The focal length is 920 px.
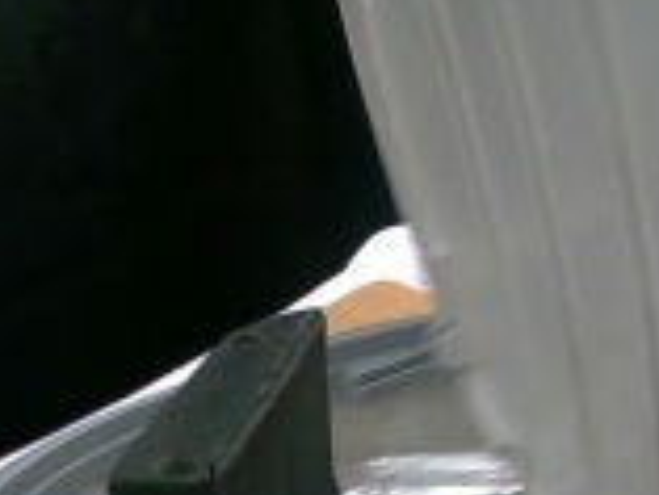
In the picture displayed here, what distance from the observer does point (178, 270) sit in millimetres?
1540

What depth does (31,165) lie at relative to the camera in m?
1.370

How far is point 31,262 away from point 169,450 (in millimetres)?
1390

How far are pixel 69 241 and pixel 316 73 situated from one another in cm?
48.8

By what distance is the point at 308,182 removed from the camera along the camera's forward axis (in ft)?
5.401

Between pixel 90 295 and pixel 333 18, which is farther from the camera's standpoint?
pixel 333 18

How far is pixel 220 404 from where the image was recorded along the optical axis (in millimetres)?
84

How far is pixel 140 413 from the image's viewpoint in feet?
0.804

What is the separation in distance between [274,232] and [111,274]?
0.289 m

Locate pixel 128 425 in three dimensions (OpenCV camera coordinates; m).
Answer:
(-0.050, 0.046, 0.244)

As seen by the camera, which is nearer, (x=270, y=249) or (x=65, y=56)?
(x=65, y=56)

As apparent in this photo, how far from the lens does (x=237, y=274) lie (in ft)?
5.261

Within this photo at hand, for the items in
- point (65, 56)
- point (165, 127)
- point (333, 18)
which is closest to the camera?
point (65, 56)

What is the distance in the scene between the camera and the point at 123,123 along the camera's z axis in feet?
4.673

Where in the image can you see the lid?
(631,241)

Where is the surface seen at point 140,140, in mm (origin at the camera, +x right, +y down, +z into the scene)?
(-268, -154, 1444)

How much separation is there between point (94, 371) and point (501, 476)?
1.357 m

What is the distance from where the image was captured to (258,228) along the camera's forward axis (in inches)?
63.28
